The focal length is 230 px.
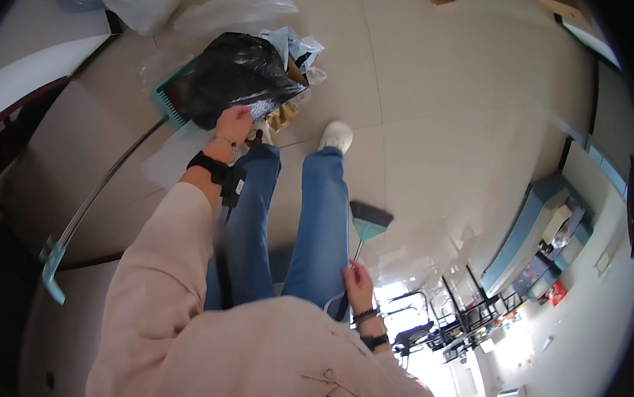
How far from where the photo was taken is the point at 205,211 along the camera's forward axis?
10.34 inches

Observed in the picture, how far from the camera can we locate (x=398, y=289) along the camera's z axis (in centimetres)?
223.0

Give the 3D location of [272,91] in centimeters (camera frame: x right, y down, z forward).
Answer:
(-12.3, -31.2, 60.4)

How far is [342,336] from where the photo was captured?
9.24 inches

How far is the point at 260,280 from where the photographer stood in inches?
18.88

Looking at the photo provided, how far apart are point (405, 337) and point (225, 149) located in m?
2.087

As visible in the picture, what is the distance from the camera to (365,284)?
43.9cm

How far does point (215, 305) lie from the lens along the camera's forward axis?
0.357 meters

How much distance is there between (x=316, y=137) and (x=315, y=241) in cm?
52.0

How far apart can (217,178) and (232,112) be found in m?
0.133

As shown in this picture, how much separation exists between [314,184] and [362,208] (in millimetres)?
547

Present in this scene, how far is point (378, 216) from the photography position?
3.943 ft

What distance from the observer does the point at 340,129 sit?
83.4 cm

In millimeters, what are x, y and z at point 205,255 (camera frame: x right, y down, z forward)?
(-131, 66, 239)

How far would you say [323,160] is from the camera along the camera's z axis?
751 millimetres

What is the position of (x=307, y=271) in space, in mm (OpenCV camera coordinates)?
(-21, 165, 500)
